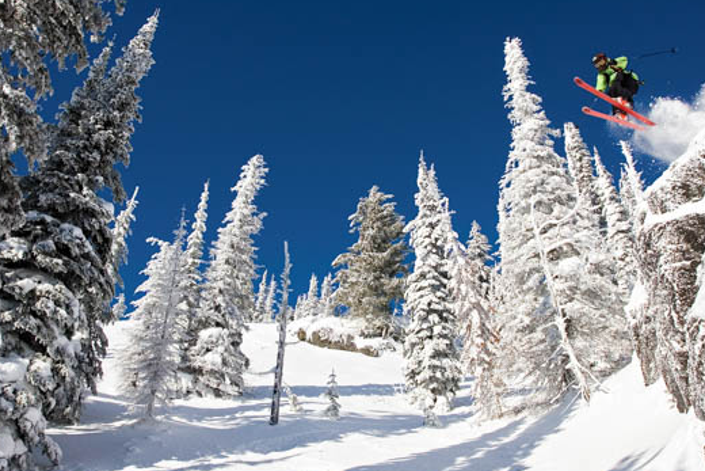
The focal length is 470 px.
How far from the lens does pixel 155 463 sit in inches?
572

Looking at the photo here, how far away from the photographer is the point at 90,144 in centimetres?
1415

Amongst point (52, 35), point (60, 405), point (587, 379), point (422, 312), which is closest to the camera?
point (52, 35)

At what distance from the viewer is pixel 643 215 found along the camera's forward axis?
29.5ft

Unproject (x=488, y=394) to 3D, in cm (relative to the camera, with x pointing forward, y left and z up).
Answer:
(2108, -593, -690)

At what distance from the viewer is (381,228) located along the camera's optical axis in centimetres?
4230

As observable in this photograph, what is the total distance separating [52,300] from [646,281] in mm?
13554

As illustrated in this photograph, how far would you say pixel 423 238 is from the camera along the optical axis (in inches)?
1115

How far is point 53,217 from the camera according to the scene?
13179 mm

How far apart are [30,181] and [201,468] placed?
32.5ft

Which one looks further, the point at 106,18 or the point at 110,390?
the point at 110,390

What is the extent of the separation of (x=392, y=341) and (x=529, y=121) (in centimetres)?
2577

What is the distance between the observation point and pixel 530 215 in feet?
65.3

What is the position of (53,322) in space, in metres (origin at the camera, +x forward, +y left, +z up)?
(11.79, 7.52, -2.17)

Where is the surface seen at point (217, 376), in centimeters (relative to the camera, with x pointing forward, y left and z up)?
(2659, 756, -787)

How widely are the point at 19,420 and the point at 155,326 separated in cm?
1065

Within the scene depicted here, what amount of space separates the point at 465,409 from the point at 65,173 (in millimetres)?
22551

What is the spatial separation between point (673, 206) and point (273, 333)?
150 ft

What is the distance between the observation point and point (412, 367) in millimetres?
26447

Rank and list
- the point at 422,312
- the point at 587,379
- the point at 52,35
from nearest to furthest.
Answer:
the point at 52,35 → the point at 587,379 → the point at 422,312

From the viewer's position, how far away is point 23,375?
10.8m

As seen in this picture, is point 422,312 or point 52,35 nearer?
point 52,35
